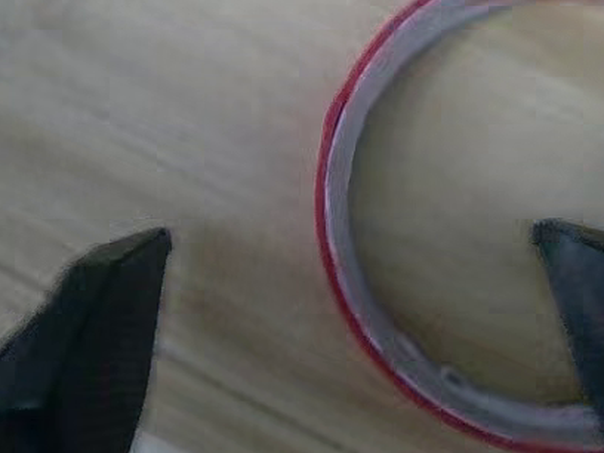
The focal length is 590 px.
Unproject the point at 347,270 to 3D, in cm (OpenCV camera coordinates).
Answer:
(0.8, 0.8, 10.8)

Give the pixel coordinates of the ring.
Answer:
[336,173]

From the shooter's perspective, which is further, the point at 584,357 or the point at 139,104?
the point at 139,104

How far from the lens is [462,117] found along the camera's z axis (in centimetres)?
10.9

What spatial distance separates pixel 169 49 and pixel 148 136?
1.8cm

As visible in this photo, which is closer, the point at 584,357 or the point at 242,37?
the point at 584,357

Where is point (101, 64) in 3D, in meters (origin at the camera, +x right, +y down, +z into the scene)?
(-0.042, -0.034, 0.118)

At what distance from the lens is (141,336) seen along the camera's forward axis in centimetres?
9.0

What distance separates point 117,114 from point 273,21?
0.037 metres

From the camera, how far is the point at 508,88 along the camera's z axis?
0.108 m

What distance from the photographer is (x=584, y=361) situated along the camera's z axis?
9.2 cm

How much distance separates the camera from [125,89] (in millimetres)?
118

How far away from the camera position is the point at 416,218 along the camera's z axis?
0.110 meters

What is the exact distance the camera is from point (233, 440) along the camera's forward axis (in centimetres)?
11.5

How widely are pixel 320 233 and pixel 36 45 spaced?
7.2 centimetres

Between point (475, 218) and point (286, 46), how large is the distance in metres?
0.049

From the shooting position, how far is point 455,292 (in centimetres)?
10.9
